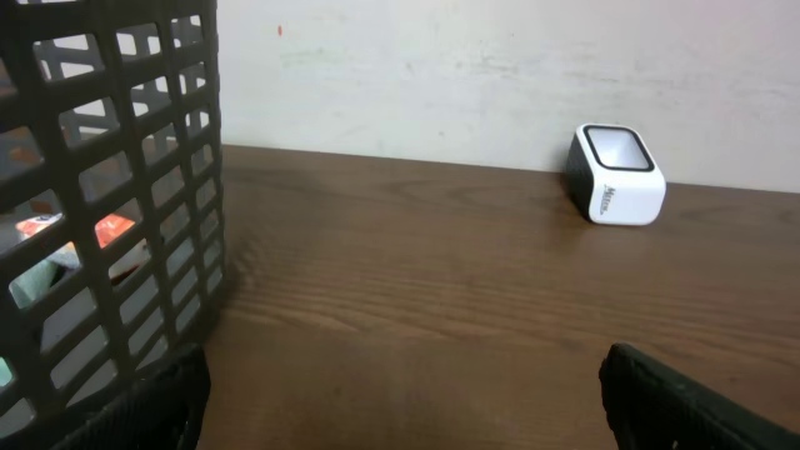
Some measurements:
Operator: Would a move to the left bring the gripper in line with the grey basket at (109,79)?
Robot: yes
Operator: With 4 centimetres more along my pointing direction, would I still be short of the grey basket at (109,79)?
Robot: yes
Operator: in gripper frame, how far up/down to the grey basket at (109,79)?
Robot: 5.5 centimetres up
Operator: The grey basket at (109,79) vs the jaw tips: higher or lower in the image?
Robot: higher
